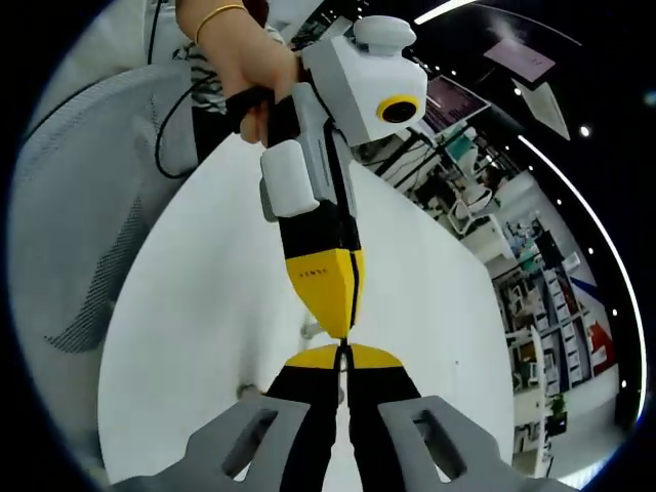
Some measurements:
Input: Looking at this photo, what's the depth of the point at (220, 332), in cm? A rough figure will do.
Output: 18 cm.
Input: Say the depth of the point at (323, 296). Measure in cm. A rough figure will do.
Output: 10 cm.
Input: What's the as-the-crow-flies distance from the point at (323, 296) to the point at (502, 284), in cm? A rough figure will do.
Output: 445 cm.
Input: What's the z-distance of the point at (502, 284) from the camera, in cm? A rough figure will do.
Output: 323 cm.
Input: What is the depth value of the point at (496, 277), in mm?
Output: 3153 mm.
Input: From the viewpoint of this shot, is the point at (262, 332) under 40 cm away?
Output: Yes.
